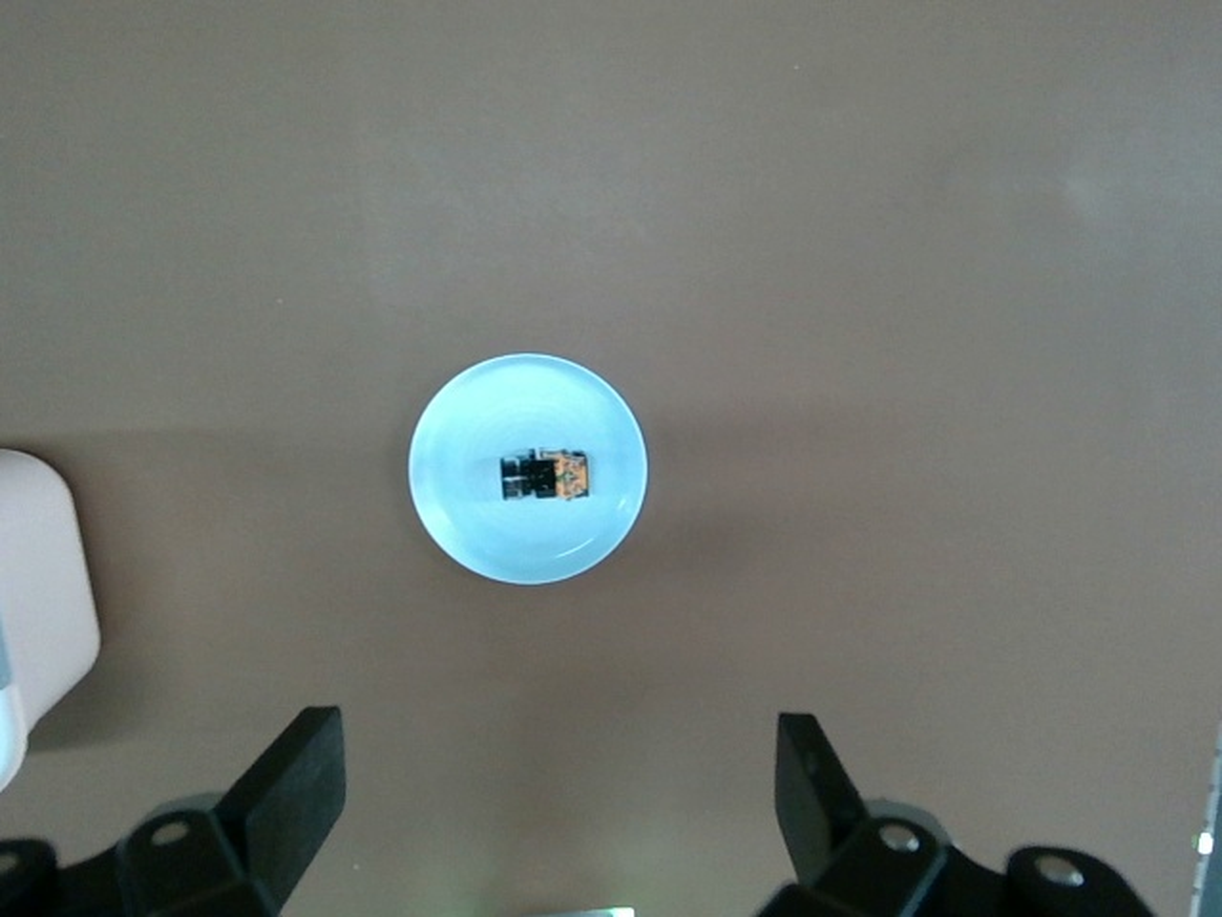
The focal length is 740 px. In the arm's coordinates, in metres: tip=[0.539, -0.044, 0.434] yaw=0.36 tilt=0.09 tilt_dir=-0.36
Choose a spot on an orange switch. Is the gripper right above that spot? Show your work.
Orange switch: pixel (548, 474)
Where the gripper would land: (558, 440)
Offset right in the picture ≈ -0.008 m
Offset up in the picture ≈ -0.024 m
Picture right, in the arm's axes = (cos(yaw), sin(yaw)) = (cos(0.36), sin(0.36)) = (0.936, 0.352)
Picture up, in the arm's axes = (-sin(yaw), cos(yaw)) = (-0.352, 0.936)
Move = offset right × picture right + offset up × picture up = -0.008 × (0.936, 0.352) + (-0.024) × (-0.352, 0.936) = (0.001, -0.025) m
New position = tip + move = (0.539, -0.044) + (0.001, -0.025) = (0.540, -0.069) m
Length of the move = √(0.001² + (-0.025)²) = 0.025 m
Lined up (within 0.02 m)? 0.025 ≥ 0.02, so no
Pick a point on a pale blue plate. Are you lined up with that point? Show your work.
Pale blue plate: pixel (461, 522)
Where the gripper would land: (558, 440)
Offset right in the picture ≈ -0.080 m
Offset up in the picture ≈ -0.065 m
Picture right, in the arm's axes = (cos(yaw), sin(yaw)) = (cos(0.36), sin(0.36)) = (0.936, 0.352)
Picture up, in the arm's axes = (-sin(yaw), cos(yaw)) = (-0.352, 0.936)
Move = offset right × picture right + offset up × picture up = -0.080 × (0.936, 0.352) + (-0.065) × (-0.352, 0.936) = (-0.052, -0.089) m
New position = tip + move = (0.539, -0.044) + (-0.052, -0.089) = (0.487, -0.133) m
Length of the move = √((-0.052)² + (-0.089)²) = 0.103 m
Lined up (within 0.02 m)? 0.103 ≥ 0.02, so no
